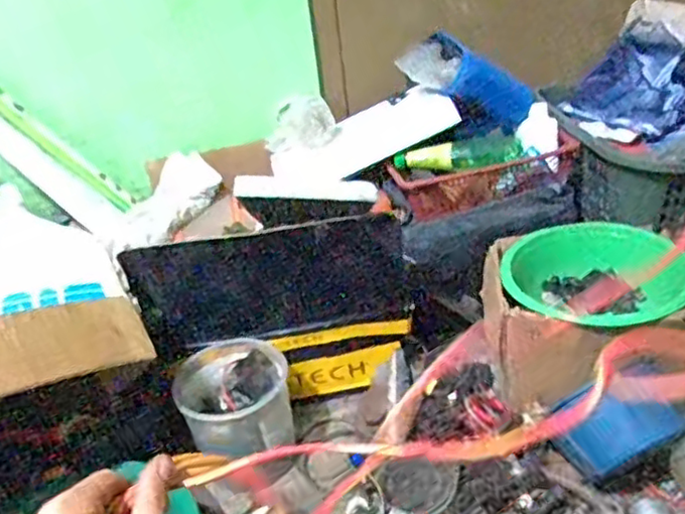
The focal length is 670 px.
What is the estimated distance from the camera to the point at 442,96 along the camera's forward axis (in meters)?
1.175

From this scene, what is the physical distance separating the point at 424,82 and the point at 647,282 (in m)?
0.505

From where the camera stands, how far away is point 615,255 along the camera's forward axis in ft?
3.557

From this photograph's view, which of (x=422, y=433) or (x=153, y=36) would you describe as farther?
(x=153, y=36)

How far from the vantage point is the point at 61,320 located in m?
0.805

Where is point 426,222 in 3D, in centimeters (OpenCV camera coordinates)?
(15.3, -6.3, 120.5)

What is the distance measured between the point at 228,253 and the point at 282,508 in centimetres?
39.2

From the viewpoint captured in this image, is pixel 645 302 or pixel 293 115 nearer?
pixel 645 302

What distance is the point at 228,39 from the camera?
4.042ft

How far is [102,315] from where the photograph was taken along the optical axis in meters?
0.835

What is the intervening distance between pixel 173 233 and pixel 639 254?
2.533 feet

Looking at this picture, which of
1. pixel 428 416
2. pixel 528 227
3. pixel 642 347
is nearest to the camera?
pixel 642 347

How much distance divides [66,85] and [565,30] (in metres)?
0.956

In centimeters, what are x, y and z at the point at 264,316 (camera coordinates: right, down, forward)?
(-12.3, 9.5, 105.3)

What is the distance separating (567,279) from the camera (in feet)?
3.608

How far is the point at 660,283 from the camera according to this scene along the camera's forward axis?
1.065 metres

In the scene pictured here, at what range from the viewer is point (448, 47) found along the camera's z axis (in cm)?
119.2

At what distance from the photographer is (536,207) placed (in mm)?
1195

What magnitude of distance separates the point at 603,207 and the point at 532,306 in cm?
30.5

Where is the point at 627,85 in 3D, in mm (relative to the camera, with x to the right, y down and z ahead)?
(555, -335, 1292)

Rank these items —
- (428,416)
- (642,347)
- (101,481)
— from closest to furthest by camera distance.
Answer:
1. (101,481)
2. (642,347)
3. (428,416)

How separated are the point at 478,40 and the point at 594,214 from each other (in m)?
0.443

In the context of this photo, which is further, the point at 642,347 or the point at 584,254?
the point at 584,254
